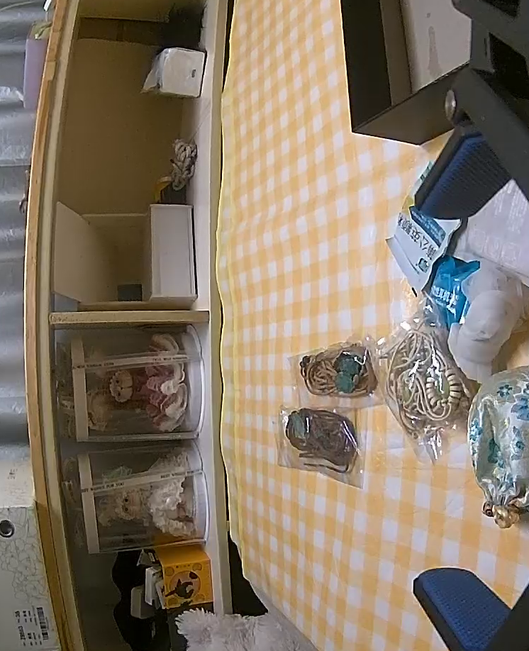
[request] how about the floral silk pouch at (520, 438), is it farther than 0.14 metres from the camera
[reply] Yep
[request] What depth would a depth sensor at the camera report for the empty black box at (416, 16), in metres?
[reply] 0.419 metres
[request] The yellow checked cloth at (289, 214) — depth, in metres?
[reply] 0.633 metres
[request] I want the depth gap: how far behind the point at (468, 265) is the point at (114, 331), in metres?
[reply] 0.492 metres
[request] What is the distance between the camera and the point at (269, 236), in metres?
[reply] 0.678 metres
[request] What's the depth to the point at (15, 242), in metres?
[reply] 1.016 metres
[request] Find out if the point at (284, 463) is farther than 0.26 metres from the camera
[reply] Yep
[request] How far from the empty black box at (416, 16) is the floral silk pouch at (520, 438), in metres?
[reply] 0.383 metres
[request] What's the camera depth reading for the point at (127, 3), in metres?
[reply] 0.957 metres
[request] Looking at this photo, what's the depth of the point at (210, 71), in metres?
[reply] 0.848 metres
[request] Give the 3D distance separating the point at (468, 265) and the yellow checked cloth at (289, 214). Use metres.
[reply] 0.303 metres
